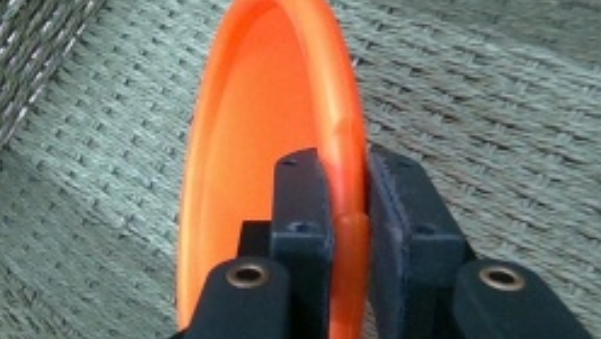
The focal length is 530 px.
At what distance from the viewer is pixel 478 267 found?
7.2cm

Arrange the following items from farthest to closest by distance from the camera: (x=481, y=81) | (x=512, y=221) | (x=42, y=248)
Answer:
(x=42, y=248) → (x=481, y=81) → (x=512, y=221)

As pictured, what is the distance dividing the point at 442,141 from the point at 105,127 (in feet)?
0.636

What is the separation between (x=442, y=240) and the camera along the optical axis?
7.4 cm

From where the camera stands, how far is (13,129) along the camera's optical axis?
12.94 inches

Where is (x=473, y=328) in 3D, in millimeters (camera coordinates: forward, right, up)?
(64, 21, -19)

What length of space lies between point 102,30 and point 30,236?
13.6cm

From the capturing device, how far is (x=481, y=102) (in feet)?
0.768

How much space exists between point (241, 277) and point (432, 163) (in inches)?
6.90

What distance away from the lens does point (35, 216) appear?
0.998 ft

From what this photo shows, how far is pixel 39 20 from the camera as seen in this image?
0.309 m

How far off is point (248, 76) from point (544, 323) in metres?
0.155

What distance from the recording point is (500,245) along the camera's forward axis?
0.700ft

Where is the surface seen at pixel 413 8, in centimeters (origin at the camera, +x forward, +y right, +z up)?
(26.0, 5.6, 8.0)

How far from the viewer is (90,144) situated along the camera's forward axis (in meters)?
0.309

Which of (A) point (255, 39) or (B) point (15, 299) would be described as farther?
(B) point (15, 299)

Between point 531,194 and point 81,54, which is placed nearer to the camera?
point 531,194

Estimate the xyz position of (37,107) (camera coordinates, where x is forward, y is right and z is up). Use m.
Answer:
(0.331, -0.168, 0.040)

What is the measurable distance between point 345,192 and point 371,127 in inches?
6.22

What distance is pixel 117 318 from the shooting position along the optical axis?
0.866 feet

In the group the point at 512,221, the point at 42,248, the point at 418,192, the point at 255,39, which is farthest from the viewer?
the point at 42,248

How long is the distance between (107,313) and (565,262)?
21.2 centimetres

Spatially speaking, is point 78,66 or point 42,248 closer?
point 42,248
